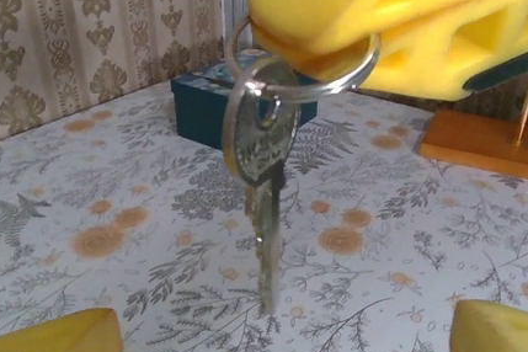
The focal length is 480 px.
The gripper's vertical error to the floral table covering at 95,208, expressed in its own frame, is 18.7 cm down.
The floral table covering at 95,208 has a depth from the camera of 48.0 cm.
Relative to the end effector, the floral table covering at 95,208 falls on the left.
